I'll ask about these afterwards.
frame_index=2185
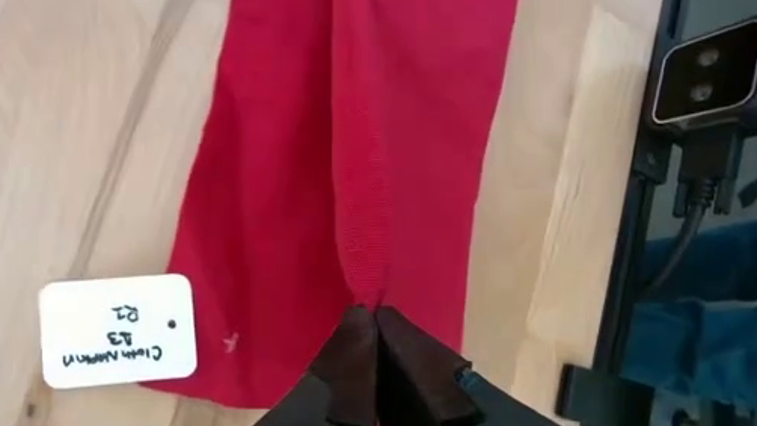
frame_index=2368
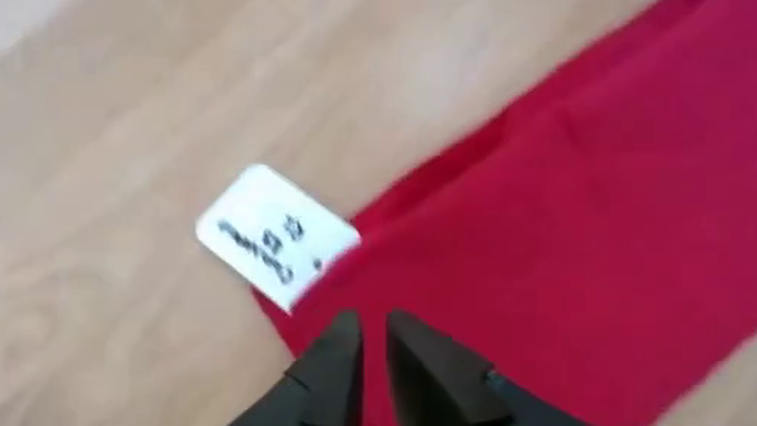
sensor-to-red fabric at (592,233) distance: 193 mm
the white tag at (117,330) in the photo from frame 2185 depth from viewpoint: 167 mm
